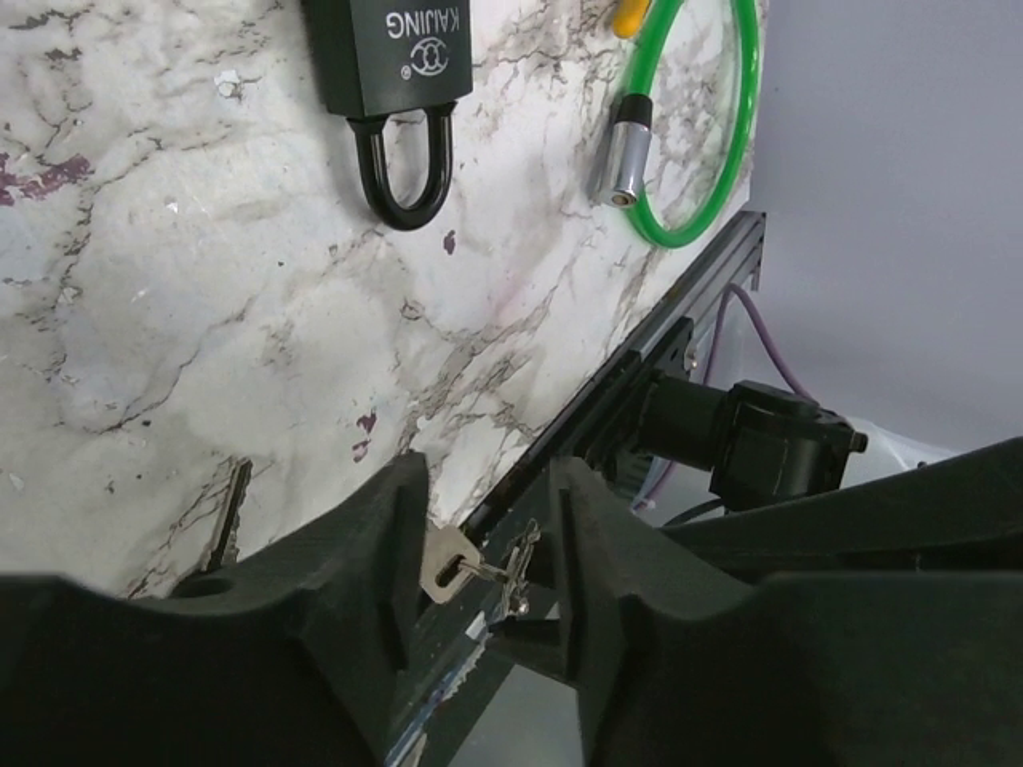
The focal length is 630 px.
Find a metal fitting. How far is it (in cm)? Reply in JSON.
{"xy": [630, 131], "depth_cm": 32.8}
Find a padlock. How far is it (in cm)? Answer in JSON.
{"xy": [389, 56], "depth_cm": 17.3}
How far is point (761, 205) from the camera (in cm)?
65.3
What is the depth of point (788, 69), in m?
0.567
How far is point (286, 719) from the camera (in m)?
0.064
